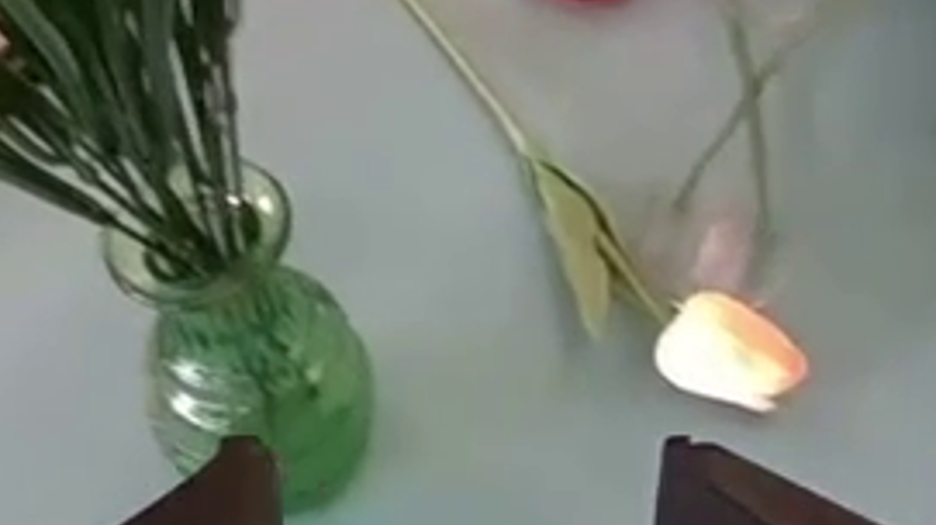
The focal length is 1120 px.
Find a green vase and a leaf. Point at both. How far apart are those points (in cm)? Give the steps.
Green vase: pixel (264, 371), depth ~ 32.5 cm
Leaf: pixel (568, 208), depth ~ 43.2 cm
Difference across the image ~ 12.0 cm
Depth difference = 43.2 - 32.5 = 10.7 cm
Distance = sqrt(difference across the image**2 + depth difference**2) = sqrt(12.0**2 + 10.7**2) = 16.1 cm
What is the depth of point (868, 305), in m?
0.410
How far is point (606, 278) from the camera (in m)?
0.416
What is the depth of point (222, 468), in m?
0.099
